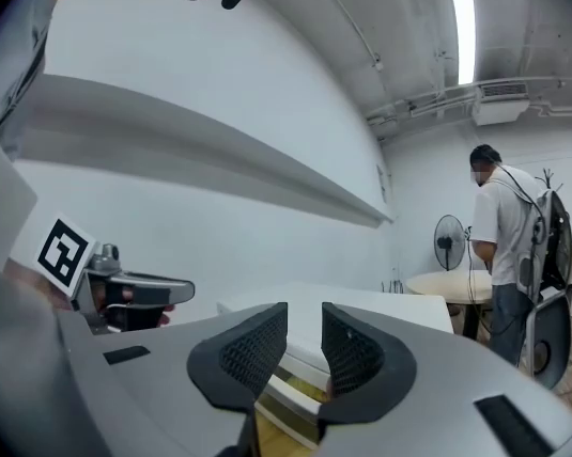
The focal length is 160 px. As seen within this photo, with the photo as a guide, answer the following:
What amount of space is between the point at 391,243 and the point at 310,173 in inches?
96.91

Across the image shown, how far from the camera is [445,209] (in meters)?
1.910

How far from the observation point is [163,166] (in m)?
0.415

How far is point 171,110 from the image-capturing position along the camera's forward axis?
317mm

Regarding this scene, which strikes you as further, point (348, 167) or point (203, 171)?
point (348, 167)

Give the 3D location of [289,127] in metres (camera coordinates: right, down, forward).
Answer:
(0.009, -0.434, 0.624)

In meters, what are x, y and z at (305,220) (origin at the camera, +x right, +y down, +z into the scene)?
(0.109, -0.046, 0.910)

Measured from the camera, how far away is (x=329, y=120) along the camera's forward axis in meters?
0.970

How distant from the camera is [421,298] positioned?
0.829ft

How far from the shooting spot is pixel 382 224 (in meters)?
2.216

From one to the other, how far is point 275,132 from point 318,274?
0.783 meters

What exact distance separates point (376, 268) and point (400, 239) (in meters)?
1.115

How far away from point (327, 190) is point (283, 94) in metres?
0.617

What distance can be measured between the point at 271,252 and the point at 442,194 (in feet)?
9.746

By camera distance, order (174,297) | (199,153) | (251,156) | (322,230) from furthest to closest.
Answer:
(322,230) > (251,156) > (199,153) > (174,297)

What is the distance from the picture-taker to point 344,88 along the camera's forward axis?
1538 mm

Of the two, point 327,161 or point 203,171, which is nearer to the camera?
point 203,171

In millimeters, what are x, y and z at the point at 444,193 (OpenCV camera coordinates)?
(2580, -565, 1920)

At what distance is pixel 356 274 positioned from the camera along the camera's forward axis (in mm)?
1368

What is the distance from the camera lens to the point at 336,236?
3.810ft

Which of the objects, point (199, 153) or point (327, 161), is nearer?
point (199, 153)

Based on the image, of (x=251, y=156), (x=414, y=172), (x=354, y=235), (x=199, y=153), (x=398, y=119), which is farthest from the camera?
(x=414, y=172)

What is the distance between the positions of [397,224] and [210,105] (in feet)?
10.143
